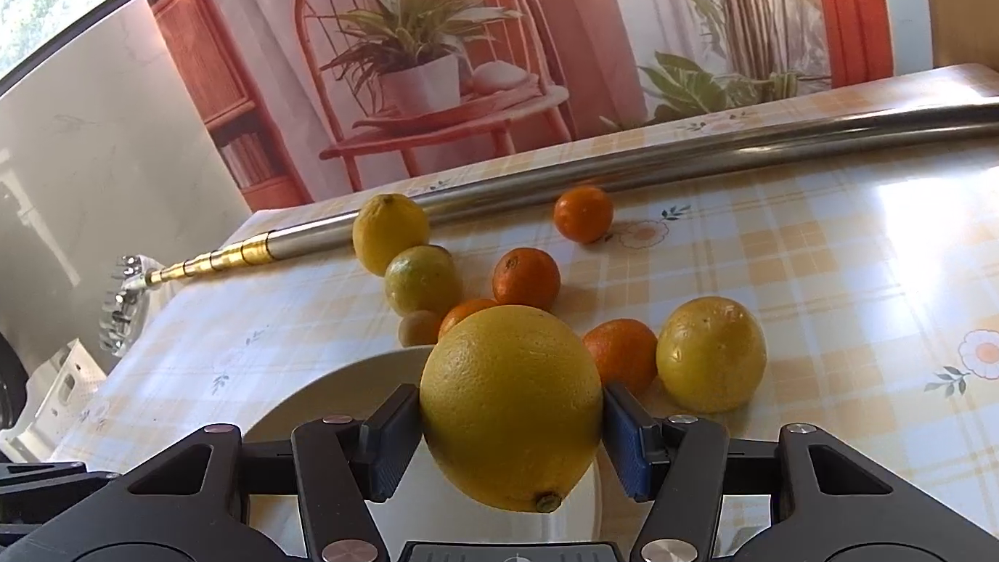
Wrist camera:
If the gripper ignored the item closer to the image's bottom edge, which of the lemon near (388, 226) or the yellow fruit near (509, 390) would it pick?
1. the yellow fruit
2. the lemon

2

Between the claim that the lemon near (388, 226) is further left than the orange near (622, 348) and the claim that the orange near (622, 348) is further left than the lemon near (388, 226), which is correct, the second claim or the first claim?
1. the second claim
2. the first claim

2

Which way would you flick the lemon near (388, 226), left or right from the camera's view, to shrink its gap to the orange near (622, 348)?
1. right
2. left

1

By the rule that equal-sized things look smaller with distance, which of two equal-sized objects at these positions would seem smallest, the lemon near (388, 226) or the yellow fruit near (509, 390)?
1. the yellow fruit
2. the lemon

2

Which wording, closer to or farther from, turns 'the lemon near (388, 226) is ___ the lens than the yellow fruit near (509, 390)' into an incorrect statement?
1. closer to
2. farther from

1

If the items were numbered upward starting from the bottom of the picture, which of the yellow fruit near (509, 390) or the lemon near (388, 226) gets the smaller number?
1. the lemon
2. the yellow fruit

2

